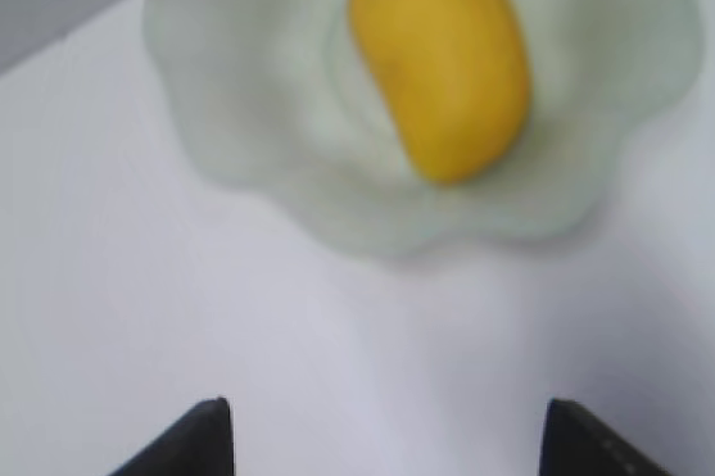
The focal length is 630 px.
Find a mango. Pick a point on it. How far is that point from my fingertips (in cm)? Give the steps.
Where the fingertips would meet: at (384, 463), depth ≈ 12.0 cm
Mango: at (444, 51), depth ≈ 22.7 cm
Ahead = object depth − fingertip depth = 22.7 − 12.0 = 10.7 cm
Right of the fingertips ≈ 2.4 cm
Down from the fingertips ≈ -11.6 cm
Total distance = √(ahead² + right² + down²) = √(10.7² + 2.4² + (-11.6)²) = 16.0 cm
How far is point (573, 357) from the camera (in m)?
0.26
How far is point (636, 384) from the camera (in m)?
0.25
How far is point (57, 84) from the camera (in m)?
0.32
